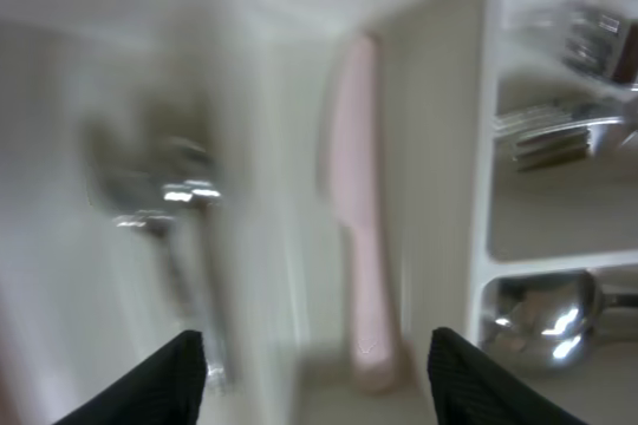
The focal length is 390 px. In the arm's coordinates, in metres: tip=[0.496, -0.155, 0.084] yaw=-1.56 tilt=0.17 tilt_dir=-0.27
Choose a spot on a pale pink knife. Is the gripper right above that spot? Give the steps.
Pale pink knife: pixel (357, 213)
Going straight down, the gripper lands at: (310, 232)
Gap right in the image ~ 0.022 m
Gap up in the image ~ 0.009 m
Image right, in the arm's axes = (cos(yaw), sin(yaw)) = (cos(-1.56), sin(-1.56)) = (0.011, -1.000)
Image up, in the arm's axes = (-sin(yaw), cos(yaw)) = (1.000, 0.011)
Move = gap right * image right + gap up * image up = 0.022 * (0.011, -1.000) + 0.009 * (1.000, 0.011) = (0.009, -0.022) m
New position = tip + move = (0.496, -0.155) + (0.009, -0.022) = (0.505, -0.177) m
Length of the move = sqrt(0.009**2 + (-0.022)**2) = 0.024 m
Lined up (within 0.02 m)? 0.024 >= 0.02, so no
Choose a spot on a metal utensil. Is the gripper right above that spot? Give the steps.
Metal utensil: pixel (165, 202)
Going straight down, the gripper lands at: (310, 232)
Gap right in the image ~ -0.061 m
Gap up in the image ~ 0.017 m
Image right, in the arm's axes = (cos(yaw), sin(yaw)) = (cos(-1.56), sin(-1.56)) = (0.011, -1.000)
Image up, in the arm's axes = (-sin(yaw), cos(yaw)) = (1.000, 0.011)
Move = gap right * image right + gap up * image up = -0.061 * (0.011, -1.000) + 0.017 * (1.000, 0.011) = (0.016, 0.061) m
New position = tip + move = (0.496, -0.155) + (0.016, 0.061) = (0.512, -0.094) m
Length of the move = sqrt(0.016**2 + 0.061**2) = 0.063 m
Lined up (within 0.02 m)? 0.063 >= 0.02, so no
